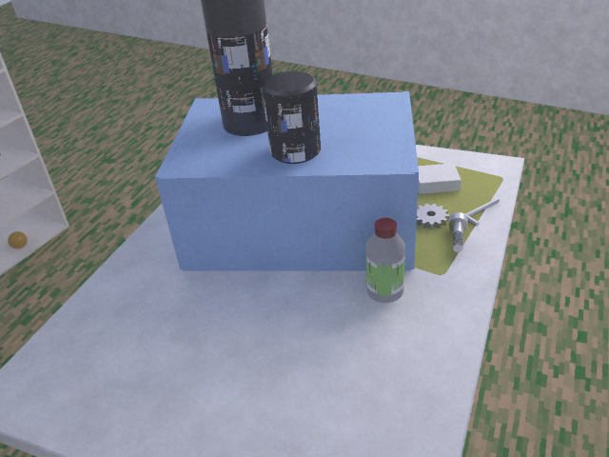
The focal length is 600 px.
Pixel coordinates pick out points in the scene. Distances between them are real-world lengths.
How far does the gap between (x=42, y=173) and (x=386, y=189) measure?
2.049 m

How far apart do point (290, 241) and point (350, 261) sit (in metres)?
0.097

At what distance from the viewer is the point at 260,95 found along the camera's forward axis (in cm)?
89.2

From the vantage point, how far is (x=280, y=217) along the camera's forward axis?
870 millimetres

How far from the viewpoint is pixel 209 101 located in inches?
40.66

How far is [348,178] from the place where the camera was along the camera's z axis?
0.818 m

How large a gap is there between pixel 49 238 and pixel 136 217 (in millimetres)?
369

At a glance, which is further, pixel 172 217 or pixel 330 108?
pixel 330 108

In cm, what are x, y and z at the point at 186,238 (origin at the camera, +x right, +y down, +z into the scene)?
(-17.8, 1.5, 90.9)

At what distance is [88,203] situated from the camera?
277.5cm

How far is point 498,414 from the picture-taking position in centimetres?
173.3

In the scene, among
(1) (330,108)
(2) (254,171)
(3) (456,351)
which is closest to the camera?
(3) (456,351)

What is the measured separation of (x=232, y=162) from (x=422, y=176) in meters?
0.375

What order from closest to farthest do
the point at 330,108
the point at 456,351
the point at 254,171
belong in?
the point at 456,351, the point at 254,171, the point at 330,108

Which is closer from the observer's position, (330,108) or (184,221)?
(184,221)

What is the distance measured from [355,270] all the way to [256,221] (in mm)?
172

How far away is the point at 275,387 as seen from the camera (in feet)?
2.493

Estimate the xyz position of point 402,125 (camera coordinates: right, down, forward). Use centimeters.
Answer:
(15.0, -15.8, 91.4)

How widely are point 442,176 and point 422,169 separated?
3.9cm

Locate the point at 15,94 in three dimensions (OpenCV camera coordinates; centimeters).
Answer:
(-108.7, -50.3, 225.4)

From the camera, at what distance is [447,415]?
2.324 feet

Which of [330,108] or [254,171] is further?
[330,108]

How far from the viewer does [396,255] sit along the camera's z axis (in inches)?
31.98
